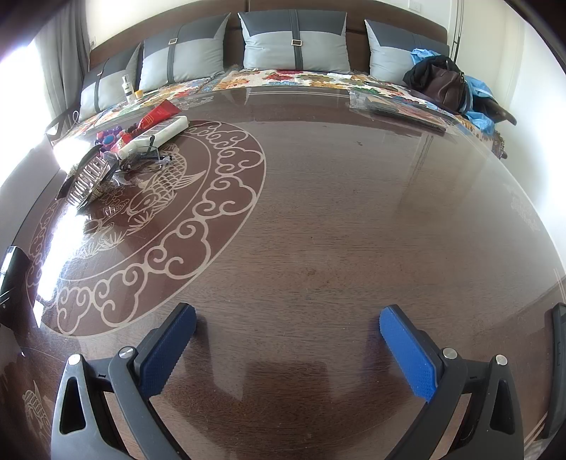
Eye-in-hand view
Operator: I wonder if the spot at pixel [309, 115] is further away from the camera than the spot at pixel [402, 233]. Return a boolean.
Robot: true
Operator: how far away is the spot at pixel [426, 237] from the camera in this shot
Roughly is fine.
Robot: Estimated at 146 mm.
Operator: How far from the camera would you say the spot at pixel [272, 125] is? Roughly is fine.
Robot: It's roughly 252 mm from the lens.
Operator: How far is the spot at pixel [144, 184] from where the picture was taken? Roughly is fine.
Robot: 187 mm, roughly.
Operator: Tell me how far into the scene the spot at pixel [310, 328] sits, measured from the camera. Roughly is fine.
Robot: 110 mm or so.
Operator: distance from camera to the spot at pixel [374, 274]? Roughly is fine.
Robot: 129 mm or so.
